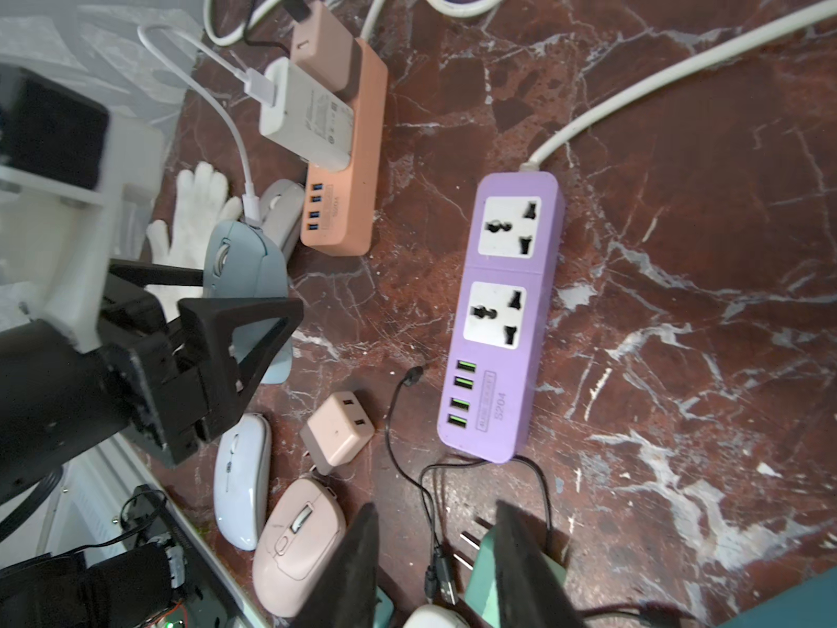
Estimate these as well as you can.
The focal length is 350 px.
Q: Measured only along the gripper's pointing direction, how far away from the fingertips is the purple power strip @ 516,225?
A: 5.8in
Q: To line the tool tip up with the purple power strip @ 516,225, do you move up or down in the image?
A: up
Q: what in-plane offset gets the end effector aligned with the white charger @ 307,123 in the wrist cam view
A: left 3.4in, up 3.5in
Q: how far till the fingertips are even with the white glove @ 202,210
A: 13.9in
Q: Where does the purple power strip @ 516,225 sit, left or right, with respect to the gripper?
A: right
